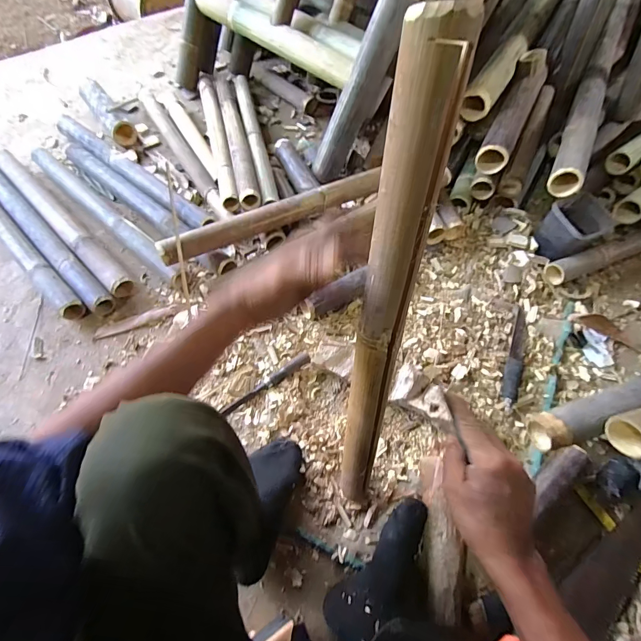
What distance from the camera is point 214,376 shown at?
2.455 feet

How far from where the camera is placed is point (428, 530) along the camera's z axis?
0.600 meters

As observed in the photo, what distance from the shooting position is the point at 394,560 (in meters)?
0.548

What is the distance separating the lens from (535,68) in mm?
1021

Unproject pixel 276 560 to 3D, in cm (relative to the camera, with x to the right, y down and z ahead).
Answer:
(-7.7, 42.1, 59.2)

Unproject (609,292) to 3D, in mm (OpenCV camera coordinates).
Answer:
(685, -57, 935)

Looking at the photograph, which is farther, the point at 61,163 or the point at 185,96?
the point at 185,96

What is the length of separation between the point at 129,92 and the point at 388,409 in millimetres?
1296

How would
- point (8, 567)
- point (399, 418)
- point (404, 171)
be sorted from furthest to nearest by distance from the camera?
point (399, 418) > point (404, 171) > point (8, 567)

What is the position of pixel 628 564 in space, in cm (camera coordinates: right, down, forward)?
(53.1, 42.8, 63.7)

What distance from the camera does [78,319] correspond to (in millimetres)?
782

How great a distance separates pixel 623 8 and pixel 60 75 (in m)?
1.888

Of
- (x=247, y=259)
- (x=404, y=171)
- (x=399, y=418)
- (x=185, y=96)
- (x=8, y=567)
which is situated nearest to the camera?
(x=8, y=567)

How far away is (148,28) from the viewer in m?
1.462

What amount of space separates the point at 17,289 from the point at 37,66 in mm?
1008

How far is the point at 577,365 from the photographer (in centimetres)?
83.3

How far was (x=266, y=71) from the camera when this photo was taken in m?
1.295

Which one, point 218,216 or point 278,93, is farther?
point 278,93

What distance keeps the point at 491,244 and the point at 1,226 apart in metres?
1.213

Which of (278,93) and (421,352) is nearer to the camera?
(421,352)

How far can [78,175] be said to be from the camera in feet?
3.329

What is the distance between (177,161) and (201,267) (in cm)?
36.3

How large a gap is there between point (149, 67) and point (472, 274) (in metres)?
1.289
